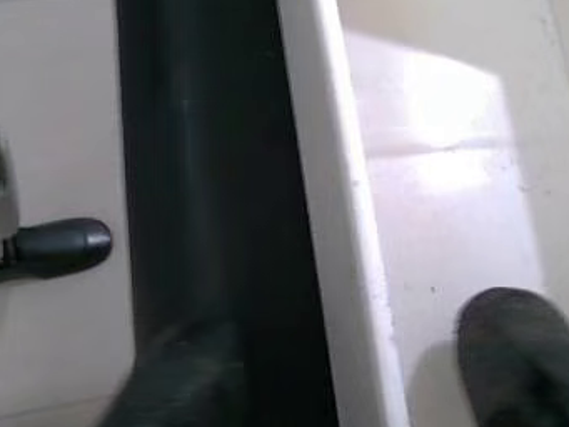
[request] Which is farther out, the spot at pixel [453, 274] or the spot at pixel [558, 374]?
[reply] spot at pixel [453, 274]
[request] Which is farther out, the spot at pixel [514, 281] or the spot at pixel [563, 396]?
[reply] spot at pixel [514, 281]
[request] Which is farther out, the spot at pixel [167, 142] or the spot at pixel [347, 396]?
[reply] spot at pixel [167, 142]
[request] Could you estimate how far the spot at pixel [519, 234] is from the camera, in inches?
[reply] 5.4
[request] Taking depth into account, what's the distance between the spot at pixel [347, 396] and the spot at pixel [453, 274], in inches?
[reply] 1.8
